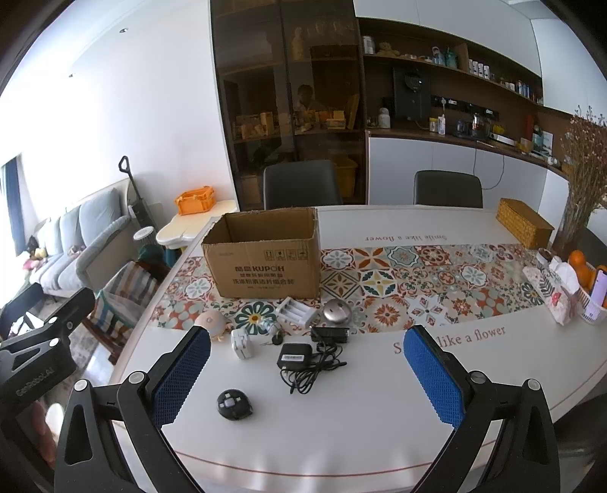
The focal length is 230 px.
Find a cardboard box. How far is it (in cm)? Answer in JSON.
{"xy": [258, 254], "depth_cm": 43.5}
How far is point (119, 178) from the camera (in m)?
1.650
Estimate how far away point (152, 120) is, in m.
1.385
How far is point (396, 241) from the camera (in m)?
0.663
